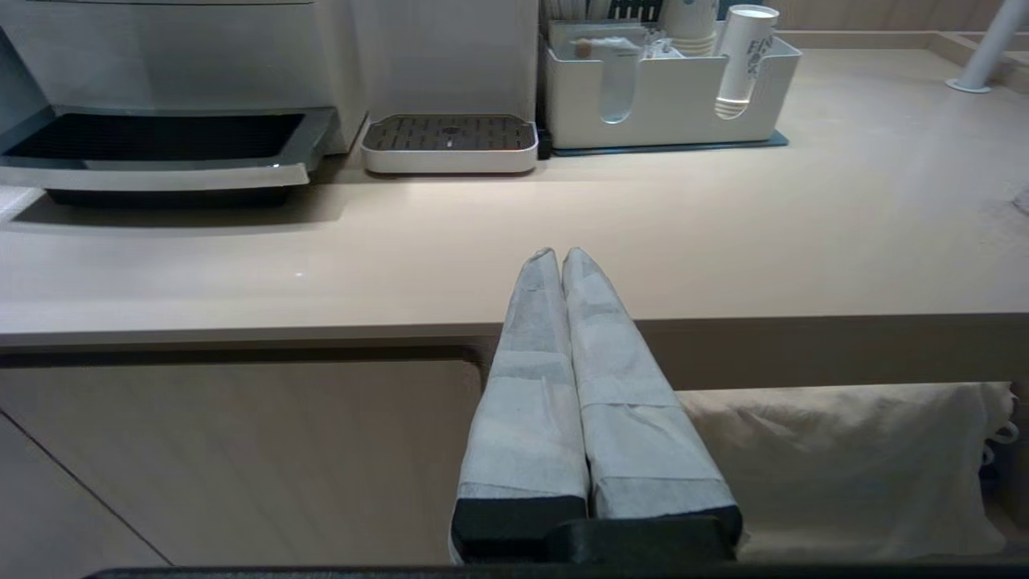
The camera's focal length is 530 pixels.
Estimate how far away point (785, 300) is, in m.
0.421
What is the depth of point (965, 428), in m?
0.722
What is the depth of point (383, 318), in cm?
39.9
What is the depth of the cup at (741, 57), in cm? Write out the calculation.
True size ≈ 4.8 cm
Endpoints: (716, 49), (759, 63)
Size in the image = √((759 − 716)² + (63 − 49)²) = 45 px
Distance from the camera = focal length × true size ÷ size in the image = 530 × 4.8 ÷ 45 = 56.5 cm
